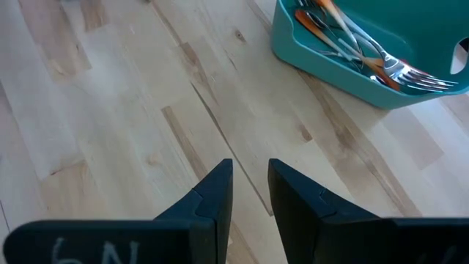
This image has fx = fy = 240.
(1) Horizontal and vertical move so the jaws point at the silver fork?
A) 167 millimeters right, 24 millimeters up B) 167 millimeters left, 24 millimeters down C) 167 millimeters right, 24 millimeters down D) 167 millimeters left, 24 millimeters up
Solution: A
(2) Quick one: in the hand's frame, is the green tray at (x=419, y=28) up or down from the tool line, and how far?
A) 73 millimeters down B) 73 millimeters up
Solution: B
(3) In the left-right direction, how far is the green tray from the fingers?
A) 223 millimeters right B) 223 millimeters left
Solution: A
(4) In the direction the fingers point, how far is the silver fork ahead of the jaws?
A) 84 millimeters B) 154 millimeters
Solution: B
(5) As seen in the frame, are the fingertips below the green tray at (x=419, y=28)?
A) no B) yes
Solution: B
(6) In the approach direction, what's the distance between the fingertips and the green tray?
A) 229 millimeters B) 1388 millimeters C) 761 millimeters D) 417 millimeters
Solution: A
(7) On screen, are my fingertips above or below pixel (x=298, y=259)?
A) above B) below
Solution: A
